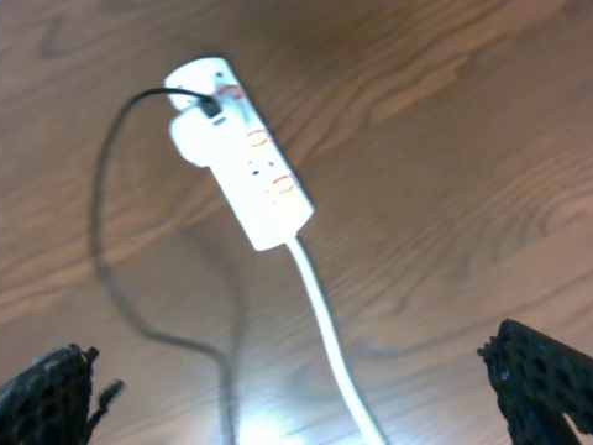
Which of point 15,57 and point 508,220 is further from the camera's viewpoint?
point 15,57

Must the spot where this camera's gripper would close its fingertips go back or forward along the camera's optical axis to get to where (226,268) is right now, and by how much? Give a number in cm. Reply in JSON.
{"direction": "forward", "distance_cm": 31.6}

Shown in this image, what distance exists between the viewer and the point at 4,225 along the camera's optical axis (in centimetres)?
42.2

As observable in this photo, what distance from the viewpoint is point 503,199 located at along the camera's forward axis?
15.95 inches

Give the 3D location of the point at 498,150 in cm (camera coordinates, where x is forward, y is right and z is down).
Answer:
(41.1, 20.2, -7.2)

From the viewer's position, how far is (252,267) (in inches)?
16.13

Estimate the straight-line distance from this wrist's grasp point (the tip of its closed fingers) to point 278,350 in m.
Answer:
0.32

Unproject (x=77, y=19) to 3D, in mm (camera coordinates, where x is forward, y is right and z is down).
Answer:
(443, -252, -234)

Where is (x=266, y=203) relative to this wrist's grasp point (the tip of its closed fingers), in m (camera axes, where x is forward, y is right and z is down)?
(0.294, -0.025, -0.053)

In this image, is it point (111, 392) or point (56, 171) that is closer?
point (111, 392)

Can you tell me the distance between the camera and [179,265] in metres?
0.41

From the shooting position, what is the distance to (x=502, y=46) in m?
0.42

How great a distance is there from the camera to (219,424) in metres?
0.40

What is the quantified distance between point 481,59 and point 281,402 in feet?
1.32

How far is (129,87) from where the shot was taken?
433 mm

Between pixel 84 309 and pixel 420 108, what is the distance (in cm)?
40.9

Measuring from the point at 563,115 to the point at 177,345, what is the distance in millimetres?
453

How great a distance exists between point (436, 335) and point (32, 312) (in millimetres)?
418

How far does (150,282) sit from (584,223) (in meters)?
0.44

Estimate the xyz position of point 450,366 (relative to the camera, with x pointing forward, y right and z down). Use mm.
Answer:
(393, 148, 139)

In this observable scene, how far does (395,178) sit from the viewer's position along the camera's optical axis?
412mm

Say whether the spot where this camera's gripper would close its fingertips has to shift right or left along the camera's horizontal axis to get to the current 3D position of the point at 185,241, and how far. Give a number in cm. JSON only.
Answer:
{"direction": "left", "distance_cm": 11.1}

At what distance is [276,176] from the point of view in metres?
0.39

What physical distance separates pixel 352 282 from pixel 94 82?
35.7 centimetres

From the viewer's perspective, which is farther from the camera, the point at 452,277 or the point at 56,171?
the point at 56,171
